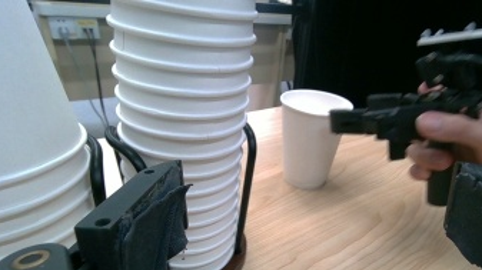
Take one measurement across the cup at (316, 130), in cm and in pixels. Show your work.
Real span ≈ 12.8 cm
Endpoints: (316, 90), (316, 187)
Apparent span = 187 - 90 = 97 px
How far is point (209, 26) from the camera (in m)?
0.162
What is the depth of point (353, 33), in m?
1.349
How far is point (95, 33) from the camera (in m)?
1.300
